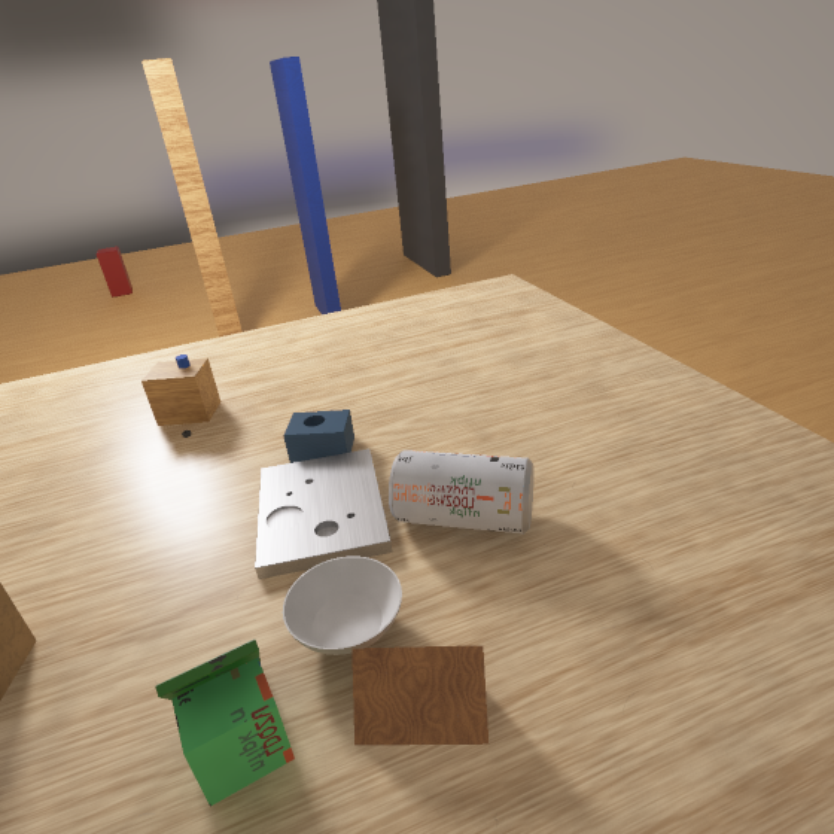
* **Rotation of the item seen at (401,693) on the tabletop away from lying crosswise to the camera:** 3°
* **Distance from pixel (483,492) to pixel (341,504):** 0.15 m
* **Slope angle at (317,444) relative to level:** 90°
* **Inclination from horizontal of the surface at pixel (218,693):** 0°
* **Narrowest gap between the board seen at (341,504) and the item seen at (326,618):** 0.03 m
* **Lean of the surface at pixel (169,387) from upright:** 0°
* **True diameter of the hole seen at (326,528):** 0.02 m
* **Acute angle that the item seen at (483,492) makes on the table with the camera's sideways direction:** 14°
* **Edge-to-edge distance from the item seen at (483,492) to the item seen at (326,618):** 0.06 m
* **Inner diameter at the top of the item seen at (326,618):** 0.09 m
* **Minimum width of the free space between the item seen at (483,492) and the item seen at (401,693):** 0.14 m
